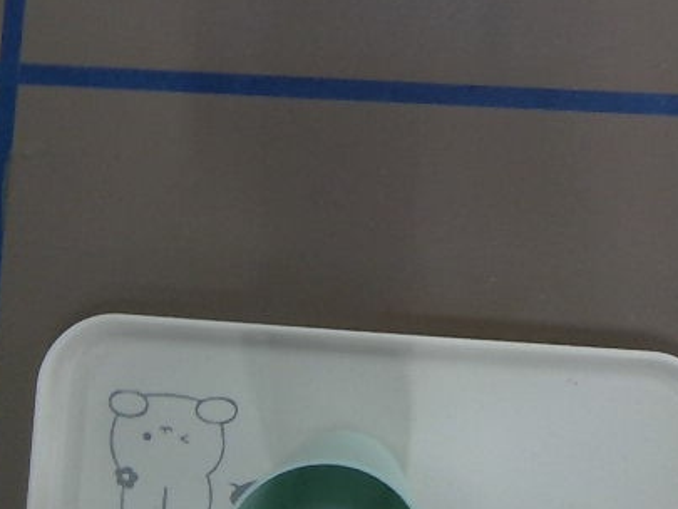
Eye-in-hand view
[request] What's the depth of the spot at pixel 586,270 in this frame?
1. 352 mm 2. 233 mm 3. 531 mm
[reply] 1.
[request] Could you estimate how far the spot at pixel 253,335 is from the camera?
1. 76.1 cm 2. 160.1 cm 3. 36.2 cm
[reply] 3.
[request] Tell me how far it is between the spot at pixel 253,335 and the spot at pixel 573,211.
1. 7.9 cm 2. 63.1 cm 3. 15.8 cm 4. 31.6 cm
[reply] 3.
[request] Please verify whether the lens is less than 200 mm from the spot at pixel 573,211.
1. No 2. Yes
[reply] 1.
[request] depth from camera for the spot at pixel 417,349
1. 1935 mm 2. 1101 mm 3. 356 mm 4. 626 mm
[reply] 3.
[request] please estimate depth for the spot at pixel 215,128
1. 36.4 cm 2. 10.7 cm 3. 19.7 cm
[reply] 1.
